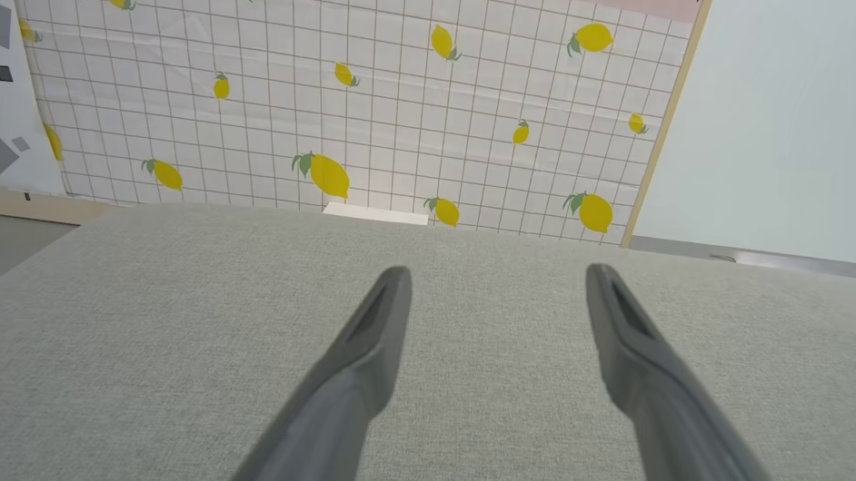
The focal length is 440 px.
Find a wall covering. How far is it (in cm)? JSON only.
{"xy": [414, 74], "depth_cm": 83.7}
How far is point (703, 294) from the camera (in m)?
0.42
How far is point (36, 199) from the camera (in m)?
0.93
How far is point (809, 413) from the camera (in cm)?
29.2
